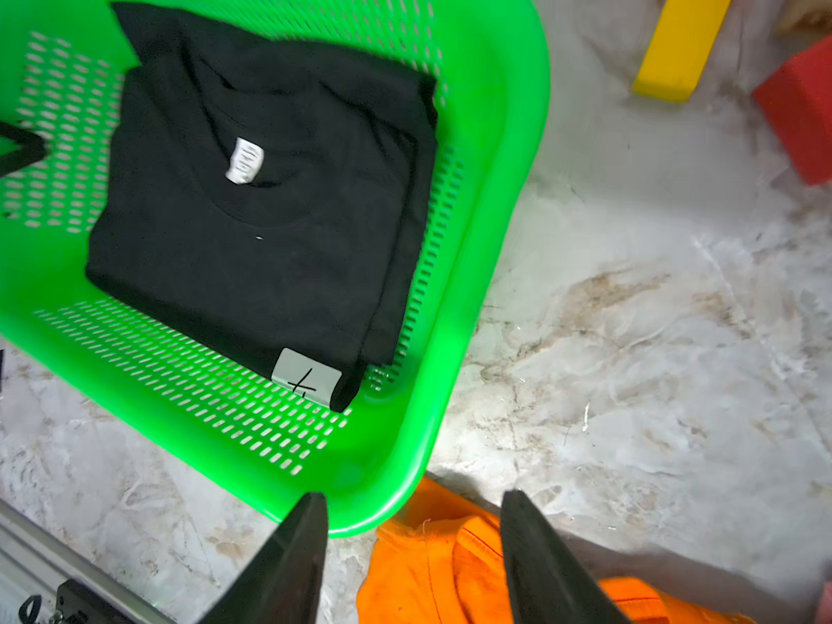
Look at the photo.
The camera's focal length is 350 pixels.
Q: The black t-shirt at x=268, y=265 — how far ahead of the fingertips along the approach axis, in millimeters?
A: 175 mm along the approach axis.
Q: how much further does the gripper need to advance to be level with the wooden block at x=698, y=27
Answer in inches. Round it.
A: About 7 in along the axis.
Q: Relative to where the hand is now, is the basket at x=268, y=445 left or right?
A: Hmm, left.
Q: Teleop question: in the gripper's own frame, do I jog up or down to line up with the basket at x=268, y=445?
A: It's down in the gripper's frame.
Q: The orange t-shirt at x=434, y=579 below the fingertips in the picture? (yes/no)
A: Yes.
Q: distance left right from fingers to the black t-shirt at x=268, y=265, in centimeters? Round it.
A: 11 cm left or so.
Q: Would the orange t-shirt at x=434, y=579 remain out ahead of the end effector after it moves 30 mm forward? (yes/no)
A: yes
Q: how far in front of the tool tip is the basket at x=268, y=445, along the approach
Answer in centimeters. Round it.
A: Still 9 cm.
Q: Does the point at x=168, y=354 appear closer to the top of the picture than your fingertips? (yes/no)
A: Yes.
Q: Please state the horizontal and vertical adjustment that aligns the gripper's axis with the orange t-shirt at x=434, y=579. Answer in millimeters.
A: It's 12 mm right and 172 mm down.
